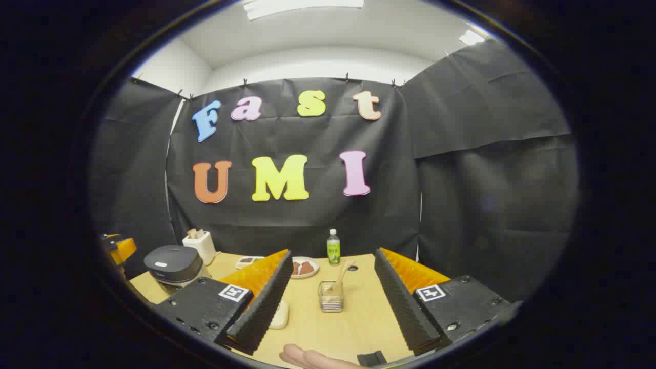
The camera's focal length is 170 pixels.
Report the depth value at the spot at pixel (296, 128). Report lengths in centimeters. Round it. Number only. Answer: 101
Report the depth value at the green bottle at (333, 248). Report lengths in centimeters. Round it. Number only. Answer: 73
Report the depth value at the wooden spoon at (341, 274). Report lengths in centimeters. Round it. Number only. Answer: 46
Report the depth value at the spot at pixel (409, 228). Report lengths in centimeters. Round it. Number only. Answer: 99
